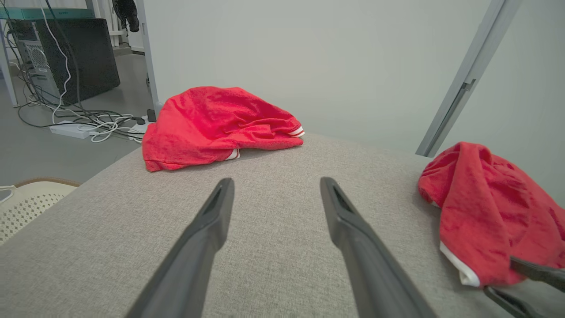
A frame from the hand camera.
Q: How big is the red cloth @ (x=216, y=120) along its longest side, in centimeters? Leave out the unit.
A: 22.5
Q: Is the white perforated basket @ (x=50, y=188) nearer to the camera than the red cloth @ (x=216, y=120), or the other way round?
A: red cloth
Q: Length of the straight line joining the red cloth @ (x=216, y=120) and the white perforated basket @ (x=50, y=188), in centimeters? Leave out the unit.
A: 59.8
